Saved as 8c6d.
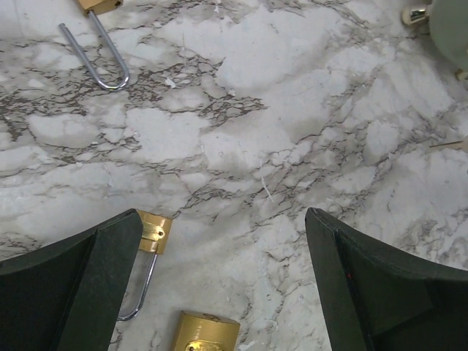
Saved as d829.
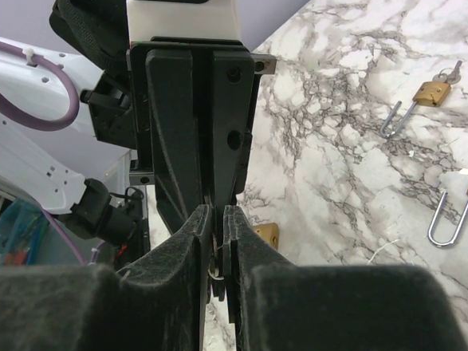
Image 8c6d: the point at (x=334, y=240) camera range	10.9 cm
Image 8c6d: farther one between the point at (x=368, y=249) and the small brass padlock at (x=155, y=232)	the small brass padlock at (x=155, y=232)
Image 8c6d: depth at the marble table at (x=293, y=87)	28.6 cm
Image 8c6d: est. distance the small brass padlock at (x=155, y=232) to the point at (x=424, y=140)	38.8 cm
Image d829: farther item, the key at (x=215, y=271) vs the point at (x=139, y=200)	the point at (x=139, y=200)
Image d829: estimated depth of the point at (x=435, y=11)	42.7 cm
